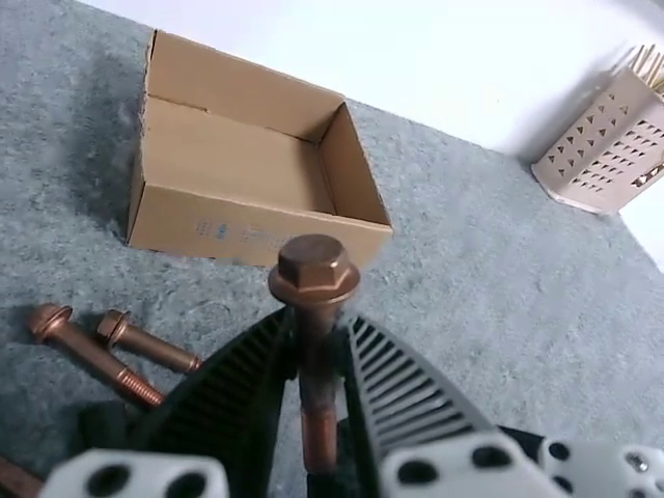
Q1. how much farther is pixel (x=421, y=204) compared to the box at (x=249, y=222)
Roughly is fine. Reply in plain English.
A1. Looks like 176mm.

Q2. what depth is the perforated beige holder at (x=612, y=140) at
Roughly is fine. Reply in plain English.
A2. Roughly 555mm from the viewpoint.

Q3. What's the z-distance of pixel (x=205, y=72) from the camera? Roughly is fine. Reply in plain English.
A3. Maybe 344mm.

Q4. Which has the larger distance to the camera, pixel (x=127, y=128) or the copper bolt at (x=312, y=273)? Reply in plain English.
A4. Pixel (x=127, y=128) is the farther one.

Q5. What depth does the camera see pixel (x=161, y=23) at? Roughly is fine. Reply in plain English.
A5. Approximately 415mm.

Q6. Does the camera see pixel (x=184, y=454) from a shorter distance than pixel (x=425, y=134)? True or false?
A6. True

Q7. Find the distance between pixel (x=243, y=422) and the camera. Roughly is fine. Reply in plain English.
A7. Roughly 91mm from the viewpoint.

